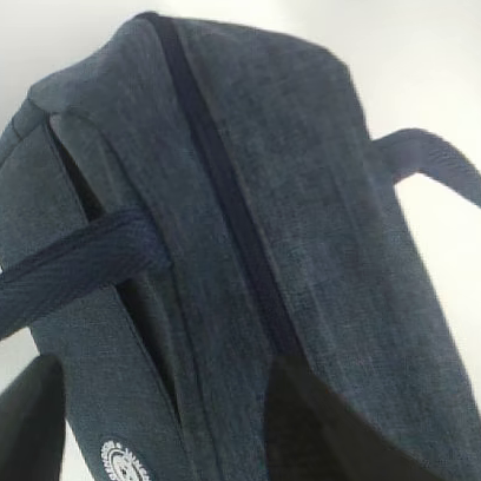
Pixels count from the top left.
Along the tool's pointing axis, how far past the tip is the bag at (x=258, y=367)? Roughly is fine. Roughly 5 cm.
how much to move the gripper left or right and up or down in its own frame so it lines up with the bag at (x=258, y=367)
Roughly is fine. 3 cm to the right; 2 cm down.
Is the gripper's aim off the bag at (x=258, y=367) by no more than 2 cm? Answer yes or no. No.
